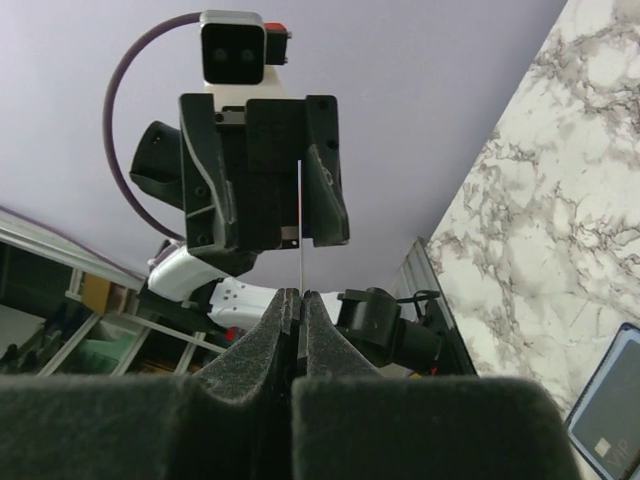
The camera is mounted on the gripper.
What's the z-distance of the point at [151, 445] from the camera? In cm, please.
about 3.0 centimetres
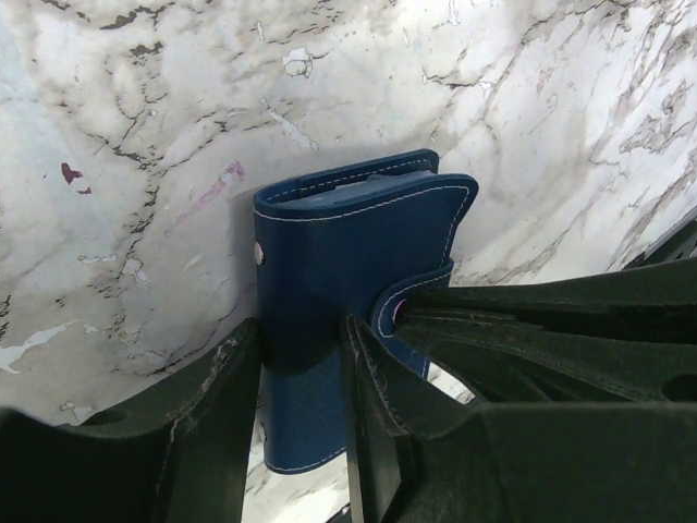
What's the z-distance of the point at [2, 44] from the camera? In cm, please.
about 8.2 centimetres
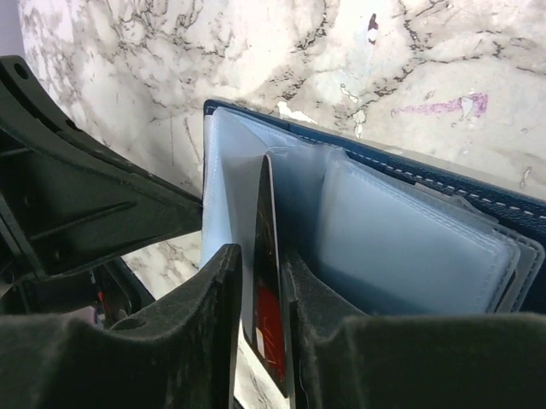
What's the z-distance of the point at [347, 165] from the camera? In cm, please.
about 11.1 centimetres
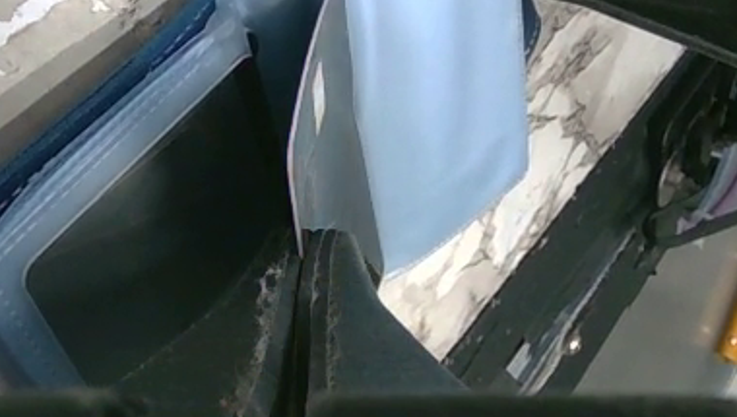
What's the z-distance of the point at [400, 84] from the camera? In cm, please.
about 17.5 centimetres
